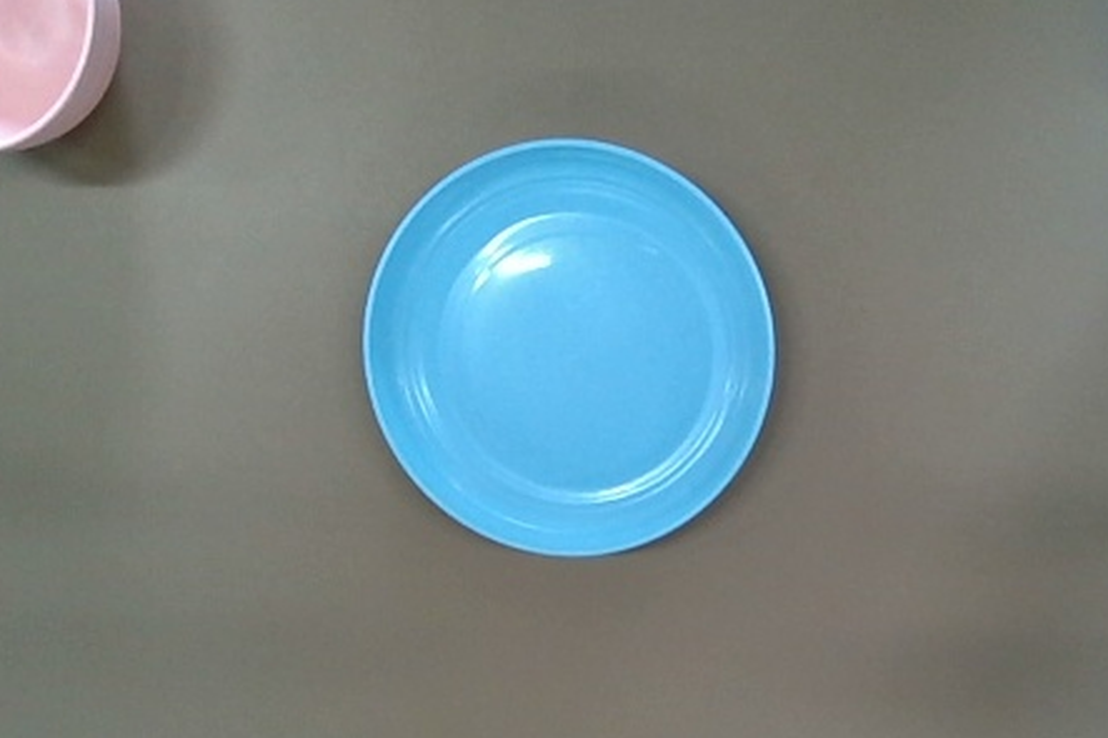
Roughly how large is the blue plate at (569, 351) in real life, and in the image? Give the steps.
True size ≈ 20.2 cm
Edges: (570, 138), (570, 556)
Apparent size = 556 - 138 = 418 px
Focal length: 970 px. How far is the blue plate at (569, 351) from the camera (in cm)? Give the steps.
Depth = focal length * true size / apparent size = 970 * 20.2 / 418 = 46.9 cm
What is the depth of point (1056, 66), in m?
0.45
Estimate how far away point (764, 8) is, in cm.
45.2
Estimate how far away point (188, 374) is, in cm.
50.5
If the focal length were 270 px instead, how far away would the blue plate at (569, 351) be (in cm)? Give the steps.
Depth = focal length * true size / apparent size = 270 * 20.2 / 418 = 13.0 cm
